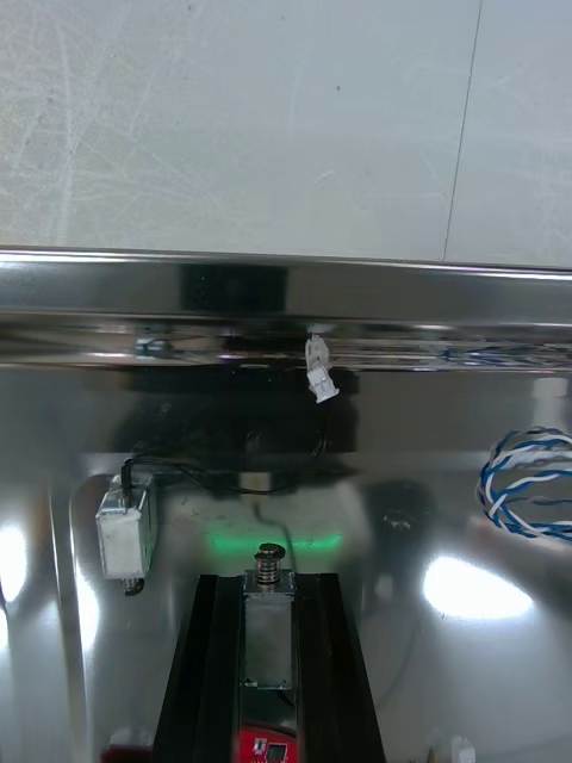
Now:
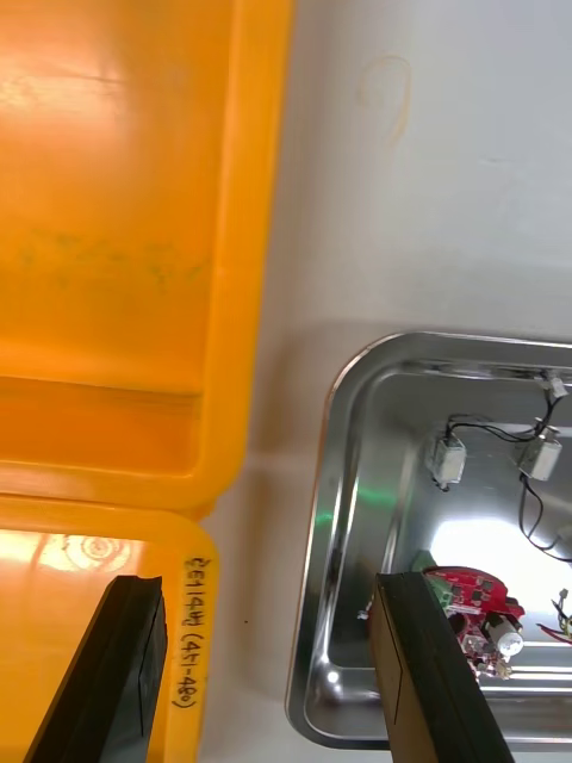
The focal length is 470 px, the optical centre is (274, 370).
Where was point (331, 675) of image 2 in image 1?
out of view
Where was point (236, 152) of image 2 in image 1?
out of view
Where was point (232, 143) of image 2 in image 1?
out of view
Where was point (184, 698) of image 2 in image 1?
out of view
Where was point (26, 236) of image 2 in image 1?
out of view
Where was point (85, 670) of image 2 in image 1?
on the gripper
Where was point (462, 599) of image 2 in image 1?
out of view
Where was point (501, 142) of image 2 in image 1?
out of view
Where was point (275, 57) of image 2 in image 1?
out of view
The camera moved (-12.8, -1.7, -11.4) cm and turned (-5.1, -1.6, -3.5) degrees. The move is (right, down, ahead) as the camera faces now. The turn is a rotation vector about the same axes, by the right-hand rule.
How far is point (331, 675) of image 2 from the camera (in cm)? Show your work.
Same point in image 1: out of view, so can't triangulate
Depth ≈ 29.3 cm
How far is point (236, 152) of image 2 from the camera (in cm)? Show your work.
Same point in image 1: out of view, so can't triangulate
Depth ≈ 13.6 cm
